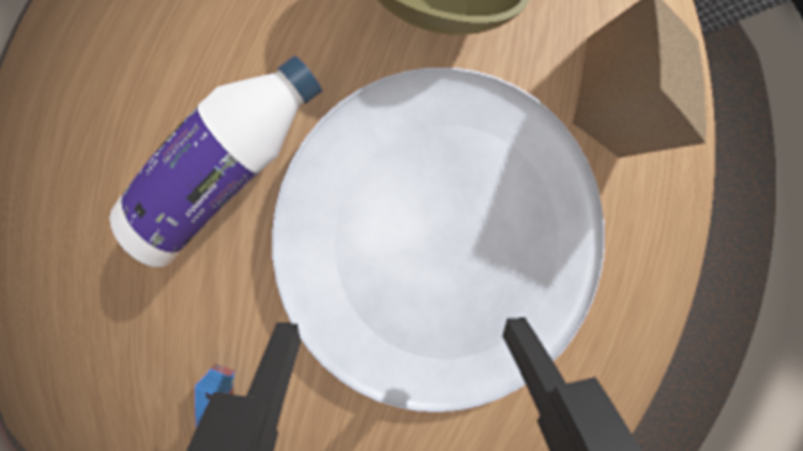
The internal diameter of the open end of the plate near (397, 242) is 242 mm.
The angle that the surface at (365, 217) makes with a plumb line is 90 degrees.
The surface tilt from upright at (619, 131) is 0 degrees.
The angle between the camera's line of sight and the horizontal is 83 degrees.
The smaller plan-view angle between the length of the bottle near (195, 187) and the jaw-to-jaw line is 38 degrees.
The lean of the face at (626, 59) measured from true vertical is 0 degrees.
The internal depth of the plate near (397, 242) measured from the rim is 14 mm.
